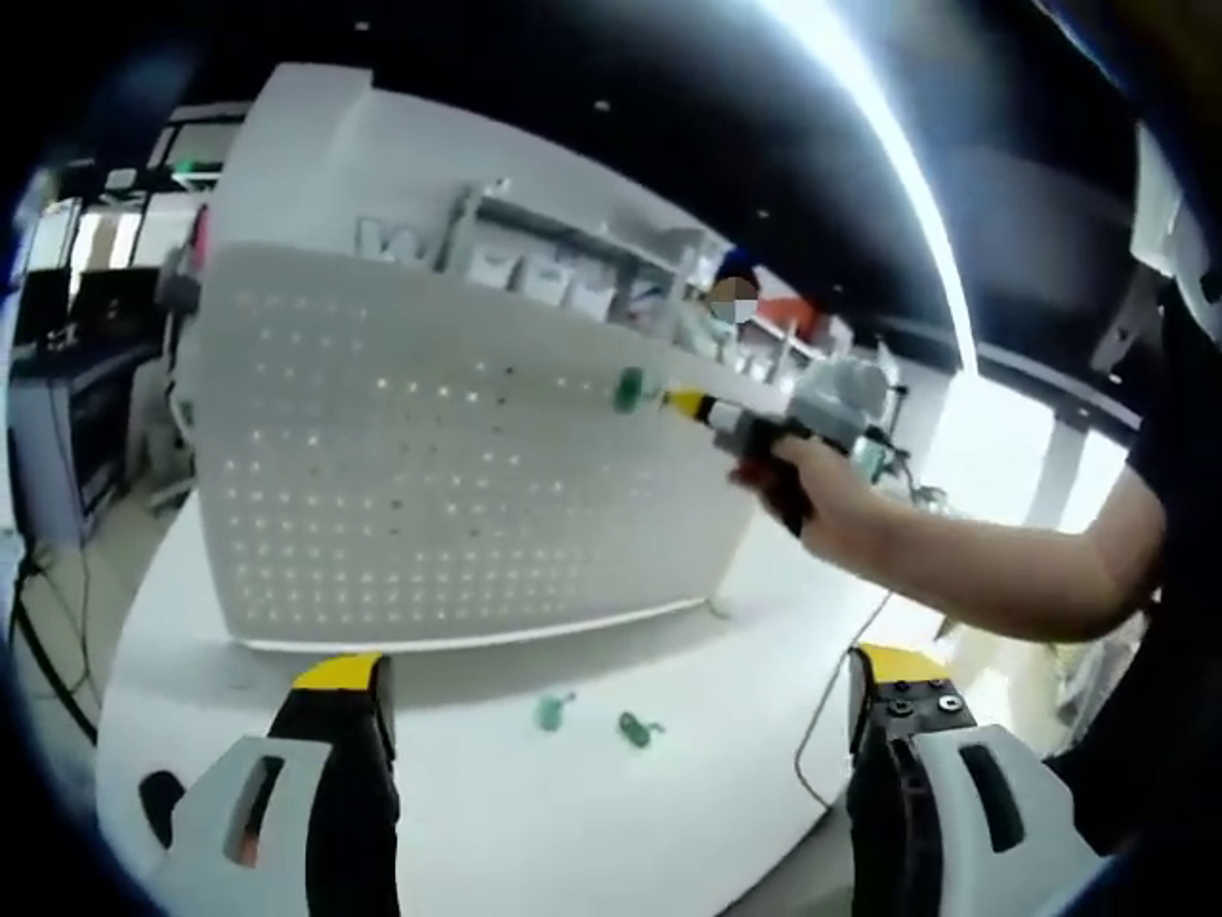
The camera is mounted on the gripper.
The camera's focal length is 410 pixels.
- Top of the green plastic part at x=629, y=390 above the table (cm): 33.4
